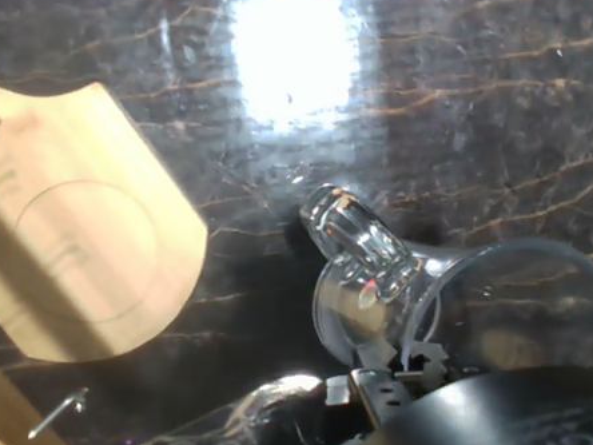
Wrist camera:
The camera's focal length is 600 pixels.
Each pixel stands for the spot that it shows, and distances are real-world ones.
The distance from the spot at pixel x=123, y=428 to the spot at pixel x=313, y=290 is 16.7cm.
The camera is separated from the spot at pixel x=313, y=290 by 42.4cm.
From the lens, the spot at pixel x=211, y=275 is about 42.0cm away.
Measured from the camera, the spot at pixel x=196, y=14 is 39.9cm away.
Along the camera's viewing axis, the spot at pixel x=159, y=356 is 42.6cm out.
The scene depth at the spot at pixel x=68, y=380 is 42.5cm.
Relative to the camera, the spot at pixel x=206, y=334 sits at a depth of 42.5cm.
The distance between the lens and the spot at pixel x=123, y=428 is 43.2cm.
